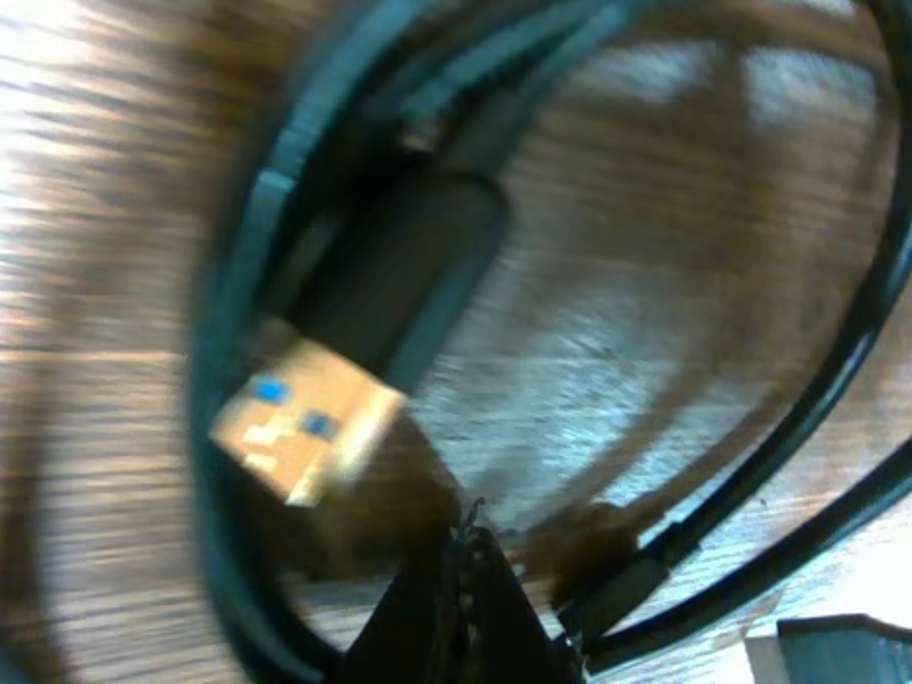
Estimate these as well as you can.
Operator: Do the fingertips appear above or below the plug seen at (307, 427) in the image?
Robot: In the image, the fingertips are below the plug seen at (307, 427).
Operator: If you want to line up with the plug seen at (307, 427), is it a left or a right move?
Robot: Confirmed: left.
